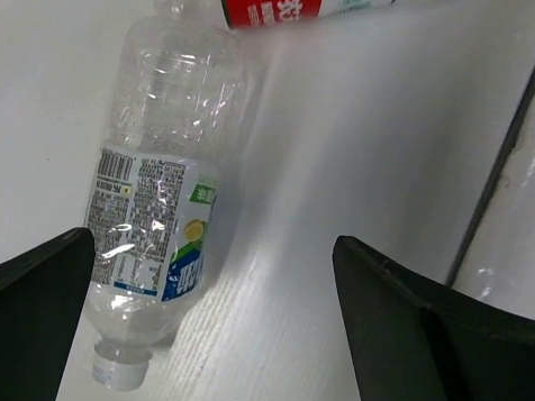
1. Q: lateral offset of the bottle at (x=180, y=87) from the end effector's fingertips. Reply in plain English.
26 mm to the left, more or less.
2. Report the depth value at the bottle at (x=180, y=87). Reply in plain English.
Its depth is about 278 mm.
